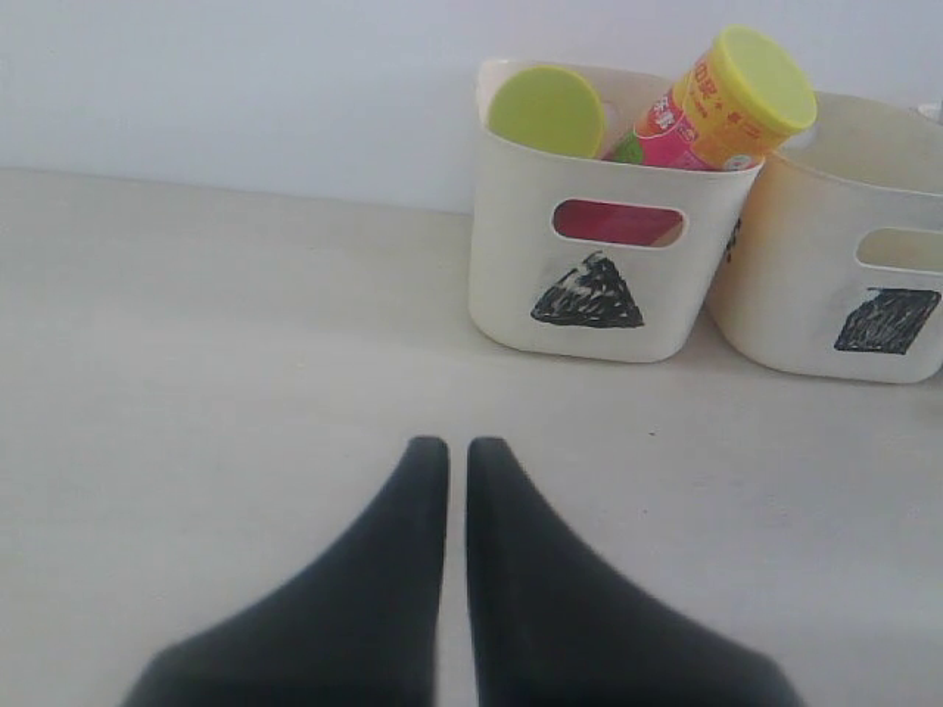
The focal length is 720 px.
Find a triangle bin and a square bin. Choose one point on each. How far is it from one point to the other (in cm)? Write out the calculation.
Triangle bin: at (590, 223), depth: about 42.9 cm
Square bin: at (842, 265), depth: about 44.4 cm
Offset in the image plane: about 15.7 cm
Depth offset = 44.4 - 42.9 = 1.5 cm
Distance = sqrt(offset in the image plane^2 + depth offset^2) = sqrt(15.7^2 + 1.5^2) = 15.8 cm
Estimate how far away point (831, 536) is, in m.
0.38
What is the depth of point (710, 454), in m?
0.43
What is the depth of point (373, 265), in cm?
57.6
